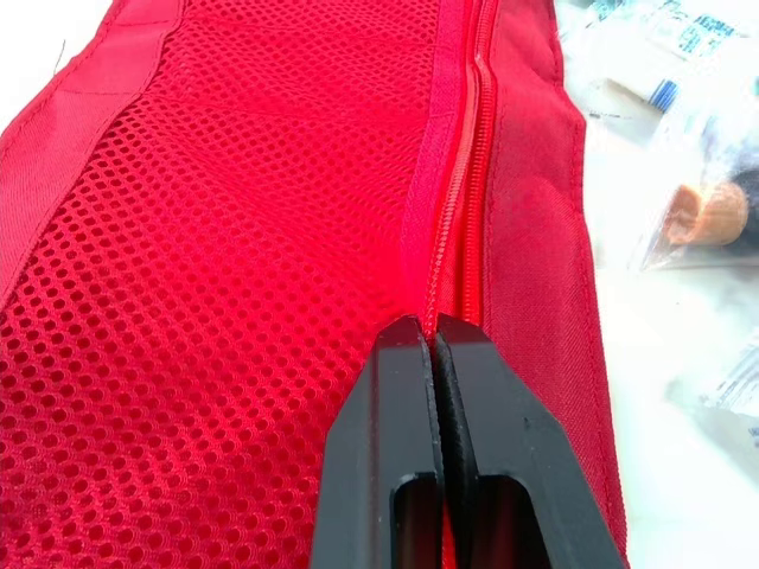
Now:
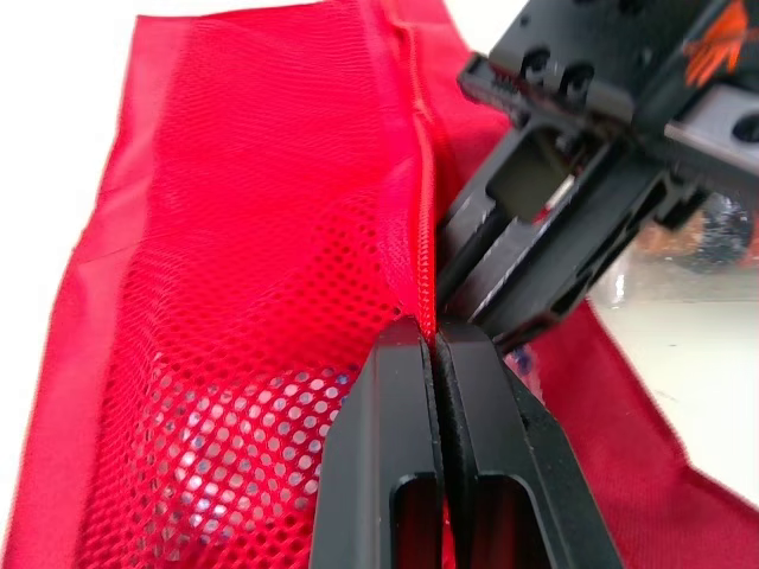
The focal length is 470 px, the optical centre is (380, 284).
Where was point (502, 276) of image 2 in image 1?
moved
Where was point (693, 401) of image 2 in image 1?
[684, 358]
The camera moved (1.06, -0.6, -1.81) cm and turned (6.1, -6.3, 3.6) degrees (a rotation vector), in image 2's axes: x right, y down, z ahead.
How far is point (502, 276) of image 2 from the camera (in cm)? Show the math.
Match in image 1: it moved, so can't triangulate
Depth by eye ~ 10.1 cm
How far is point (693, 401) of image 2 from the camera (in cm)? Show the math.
Match in image 1: (684, 358)
Lens distortion: small
Corrected for the turn = (684, 358) rotated by (-6.1, 6.3, -3.6) degrees = (778, 396)
Shift in x = 778 - 693 = 85 px
Pixels from centre = 778 - 380 = 398 px
Depth = (focal length * move right - pixels from centre * move ahead) / shift = (470 * 1.06 - 398 * (-1.81)) / 85 = (498.2 - (-720.38)) / 85 = 1218.58 / 85 = 14.3 cm
